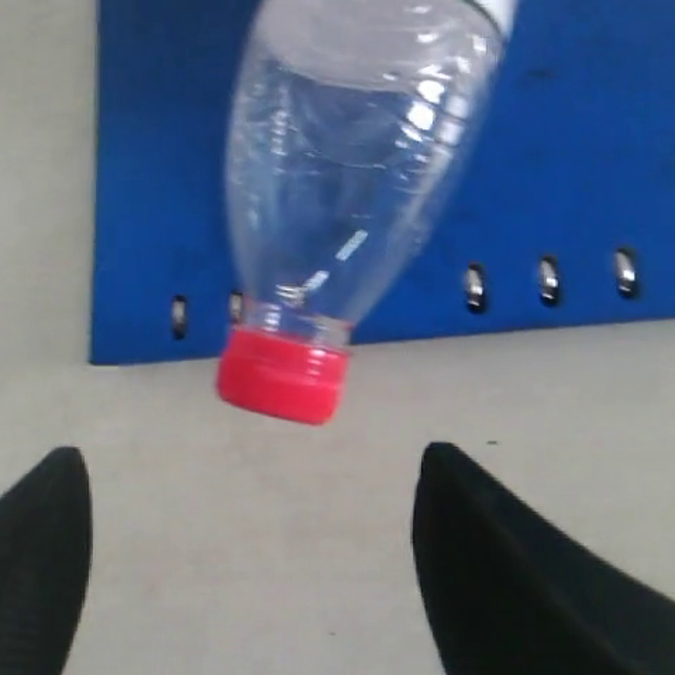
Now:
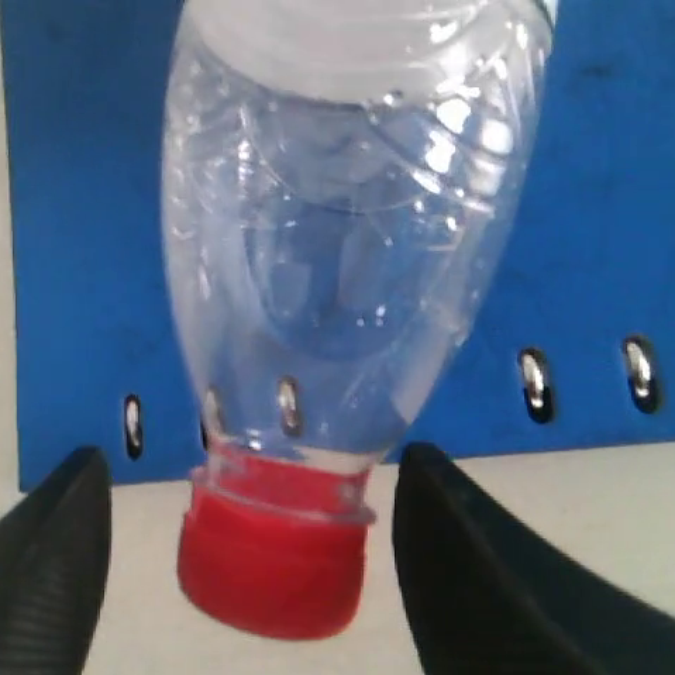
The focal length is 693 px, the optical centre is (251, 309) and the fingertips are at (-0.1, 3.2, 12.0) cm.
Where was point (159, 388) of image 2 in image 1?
[201, 290]
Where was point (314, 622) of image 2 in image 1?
[309, 412]
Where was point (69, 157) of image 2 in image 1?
[149, 119]
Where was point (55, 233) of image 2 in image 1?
[135, 176]
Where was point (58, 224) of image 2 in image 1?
[137, 169]
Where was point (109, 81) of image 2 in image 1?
[182, 63]
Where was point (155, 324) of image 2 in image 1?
[203, 246]
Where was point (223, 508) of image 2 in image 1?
[253, 339]
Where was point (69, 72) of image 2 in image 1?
[152, 56]
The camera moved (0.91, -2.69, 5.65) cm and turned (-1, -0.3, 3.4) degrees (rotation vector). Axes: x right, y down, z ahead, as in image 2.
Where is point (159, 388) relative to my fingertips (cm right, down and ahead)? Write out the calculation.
Same point in image 1: (201, 290)
Lens distortion: small
With the camera's turn undone = (201, 290) rotated by (1, 0.3, -3.4) degrees = (203, 281)
Parallax in y = 281 - 388 = -107 px
Pixels from centre = 281 - 309 = -28 px
Depth = (focal length * move down - pixels from centre * move ahead) / parallax = (693 * (-2.69) - (-28) * 5.65) / (-107) = (-1864.17 - (-158.2)) / (-107) = -1705.97 / (-107) = 15.9 cm
Right of the camera = (x - centre x) * depth / focal length = (159 - 251) * 15.9 / 693 = -2.1 cm
Down from the camera = (y - centre y) * depth / focal length = (388 - 309) * 15.9 / 693 = 1.8 cm
Offset = (right, down, depth) - fingertips = (-2.1, 1.8, 15.9) - (-0.1, 3.2, 12.0) = (-2.0, -1.4, 3.9) cm
Between the fingers? no
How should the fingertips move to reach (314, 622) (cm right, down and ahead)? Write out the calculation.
Same point in image 1: (309, 412)
Lens distortion: small
With the camera's turn undone = (309, 412) rotated by (1, 0.3, -3.4) degrees = (318, 396)
Parallax in y = 396 - 622 = -226 px
Pixels from centre = 396 - 309 = 87 px
Depth = (focal length * move down - pixels from centre * move ahead) / parallax = (693 * (-2.69) - 87 * 5.65) / (-226) = (-1864.17 - 491.55) / (-226) = -2355.72 / (-226) = 10.4 cm
Right of the camera = (x - centre x) * depth / focal length = (314 - 251) * 10.4 / 693 = 0.9 cm
Down from the camera = (y - centre y) * depth / focal length = (622 - 309) * 10.4 / 693 = 4.7 cm
Offset = (right, down, depth) - fingertips = (0.9, 4.7, 10.4) - (-0.1, 3.2, 12.0) = (1.0, 1.5, -1.6) cm
Between the fingers? yes
